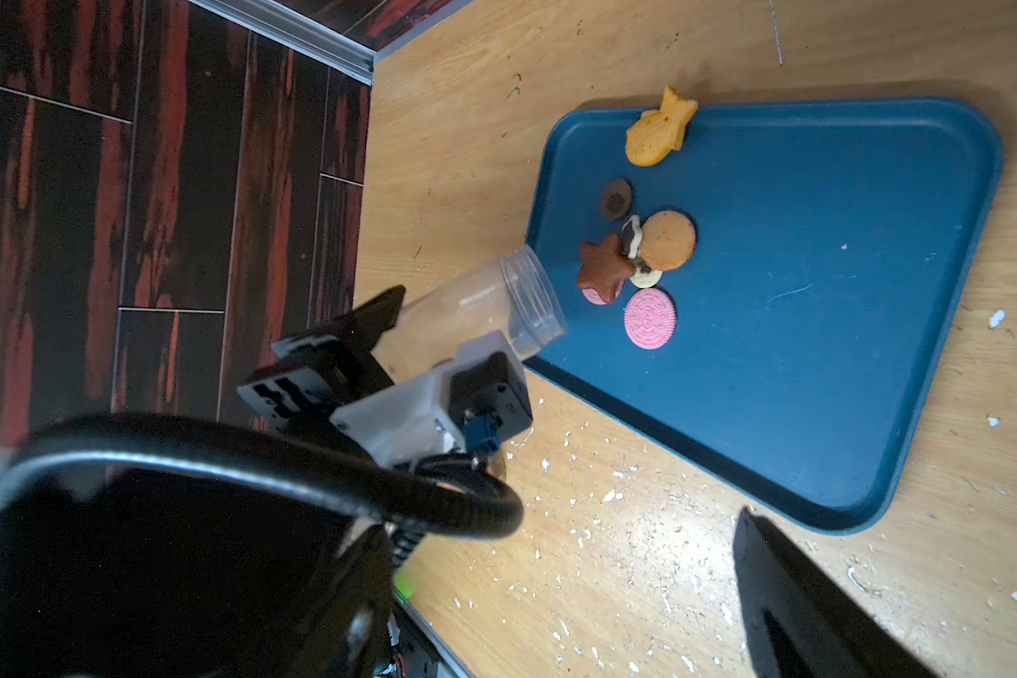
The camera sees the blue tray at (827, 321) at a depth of 0.242 m.
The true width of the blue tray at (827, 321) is 0.308 m.
